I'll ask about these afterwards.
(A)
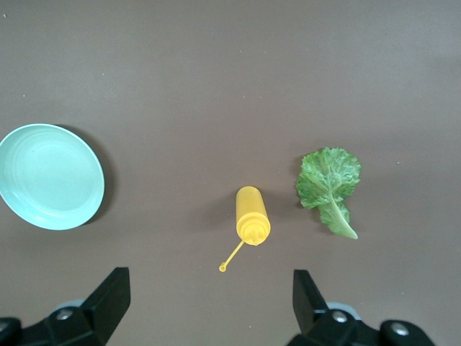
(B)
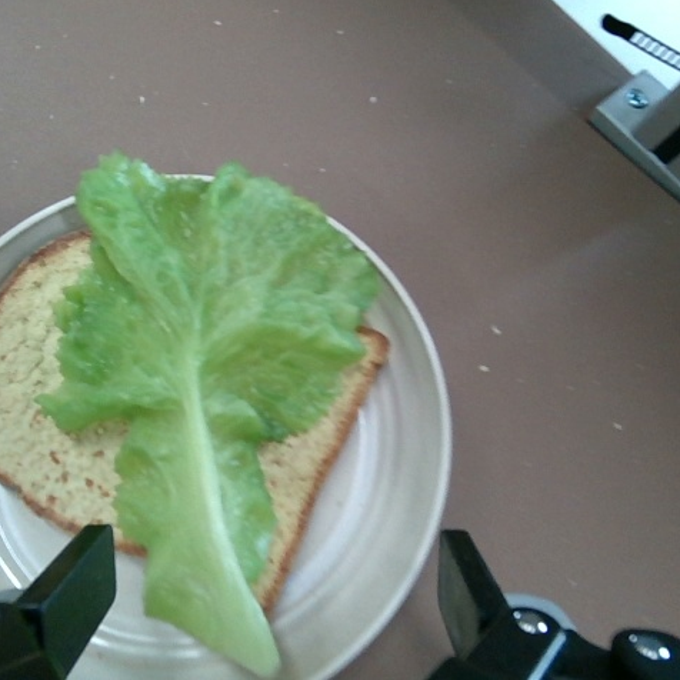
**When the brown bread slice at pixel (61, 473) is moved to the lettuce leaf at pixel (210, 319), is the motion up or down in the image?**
up

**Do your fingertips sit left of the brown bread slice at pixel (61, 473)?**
no

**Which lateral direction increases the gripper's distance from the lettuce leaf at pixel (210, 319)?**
right

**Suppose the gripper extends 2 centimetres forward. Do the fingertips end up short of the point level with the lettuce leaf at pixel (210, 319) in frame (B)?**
yes

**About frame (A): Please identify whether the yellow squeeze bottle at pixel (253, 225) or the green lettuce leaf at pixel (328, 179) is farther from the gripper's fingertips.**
green lettuce leaf

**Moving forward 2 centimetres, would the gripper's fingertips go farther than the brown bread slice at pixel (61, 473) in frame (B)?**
no

